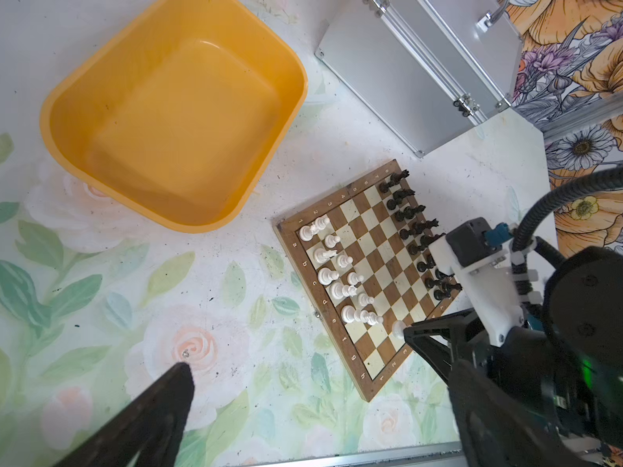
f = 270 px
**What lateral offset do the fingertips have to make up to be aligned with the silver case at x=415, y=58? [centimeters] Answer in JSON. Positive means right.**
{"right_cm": 13.0}

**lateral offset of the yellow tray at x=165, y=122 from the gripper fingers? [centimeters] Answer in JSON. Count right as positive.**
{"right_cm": -17.3}

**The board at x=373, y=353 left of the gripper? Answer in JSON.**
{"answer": false}

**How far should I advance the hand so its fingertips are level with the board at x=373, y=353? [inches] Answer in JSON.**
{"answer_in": 7.1}

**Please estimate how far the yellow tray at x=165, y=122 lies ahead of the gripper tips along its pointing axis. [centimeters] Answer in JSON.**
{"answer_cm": 25.5}

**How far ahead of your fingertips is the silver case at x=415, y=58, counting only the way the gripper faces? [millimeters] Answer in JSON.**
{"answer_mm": 355}

